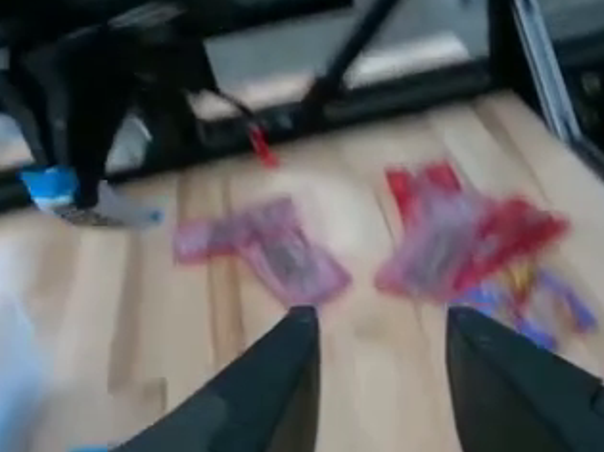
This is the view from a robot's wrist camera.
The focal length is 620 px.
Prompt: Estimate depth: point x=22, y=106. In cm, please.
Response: Approx. 30.7 cm

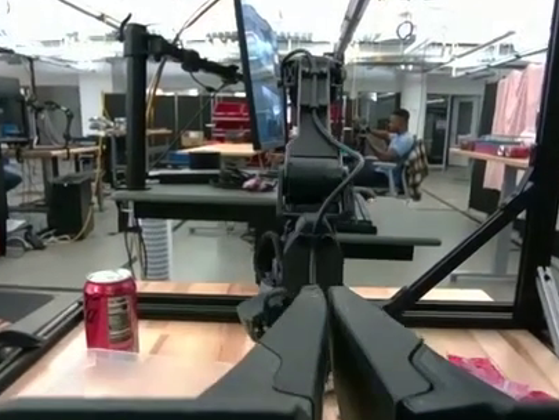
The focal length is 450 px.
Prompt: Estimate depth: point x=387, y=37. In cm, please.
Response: Approx. 459.1 cm

